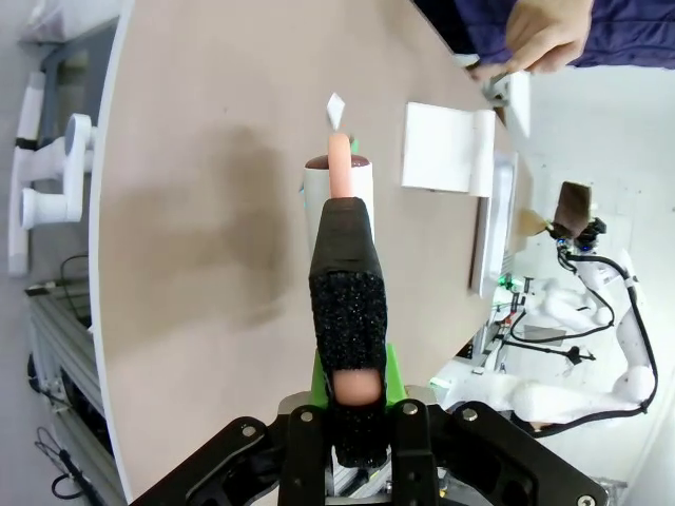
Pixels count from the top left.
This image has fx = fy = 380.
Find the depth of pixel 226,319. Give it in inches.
9.7 inches
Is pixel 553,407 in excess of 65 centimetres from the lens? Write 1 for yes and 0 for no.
1
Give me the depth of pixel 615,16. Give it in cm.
41.0 centimetres
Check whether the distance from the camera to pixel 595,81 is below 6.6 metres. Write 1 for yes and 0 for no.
1
